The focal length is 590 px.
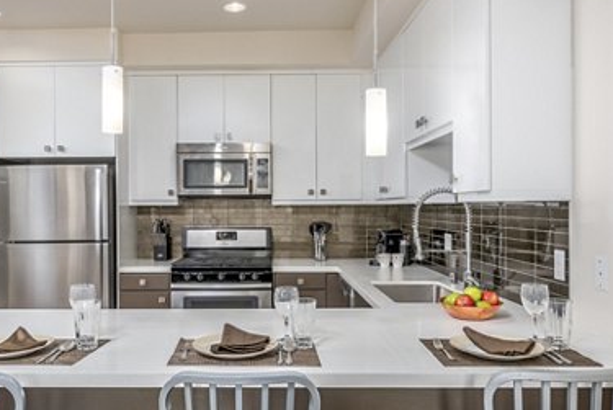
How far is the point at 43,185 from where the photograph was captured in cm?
389

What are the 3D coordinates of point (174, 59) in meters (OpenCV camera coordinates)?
(-0.95, -1.04, 4.13)

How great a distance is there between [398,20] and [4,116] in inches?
107

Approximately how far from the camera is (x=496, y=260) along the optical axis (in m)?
2.92

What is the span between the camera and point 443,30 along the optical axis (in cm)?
258

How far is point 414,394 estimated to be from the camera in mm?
1810

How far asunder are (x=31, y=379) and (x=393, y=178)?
2610mm

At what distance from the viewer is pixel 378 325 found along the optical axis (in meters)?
2.12

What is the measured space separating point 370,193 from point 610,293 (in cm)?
244

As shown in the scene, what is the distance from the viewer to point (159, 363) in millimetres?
1593

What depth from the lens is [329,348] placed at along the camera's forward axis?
1.76 meters

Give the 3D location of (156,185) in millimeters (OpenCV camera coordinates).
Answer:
(-1110, -144, 4255)

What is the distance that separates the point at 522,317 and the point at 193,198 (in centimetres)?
280

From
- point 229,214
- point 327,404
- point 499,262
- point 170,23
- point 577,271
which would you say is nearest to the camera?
point 327,404

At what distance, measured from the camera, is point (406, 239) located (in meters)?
4.38

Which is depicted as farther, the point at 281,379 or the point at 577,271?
the point at 577,271

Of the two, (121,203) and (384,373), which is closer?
(384,373)

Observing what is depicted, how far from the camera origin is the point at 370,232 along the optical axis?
4.69 metres

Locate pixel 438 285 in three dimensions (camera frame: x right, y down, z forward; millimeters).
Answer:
(732, 447, 3342)

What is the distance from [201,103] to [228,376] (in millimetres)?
3232

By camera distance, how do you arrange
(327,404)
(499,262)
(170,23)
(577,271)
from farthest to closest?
(170,23) → (499,262) → (577,271) → (327,404)

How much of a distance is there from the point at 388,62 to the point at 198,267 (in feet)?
5.93

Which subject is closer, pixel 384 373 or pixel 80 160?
pixel 384 373
